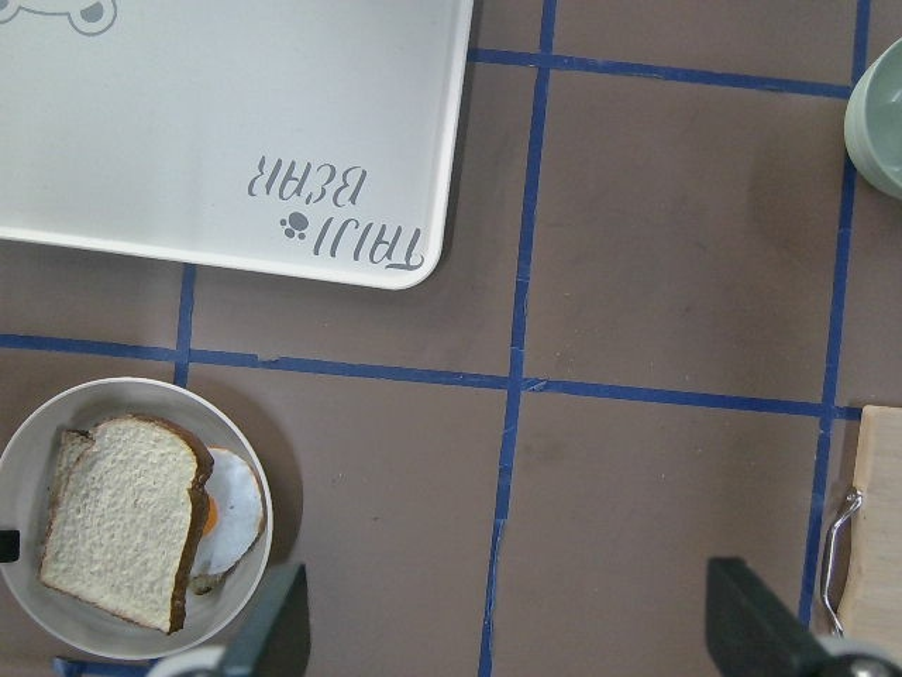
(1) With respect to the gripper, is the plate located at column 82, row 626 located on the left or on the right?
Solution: left
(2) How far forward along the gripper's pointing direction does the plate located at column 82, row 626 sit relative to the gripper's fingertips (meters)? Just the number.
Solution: 0.288
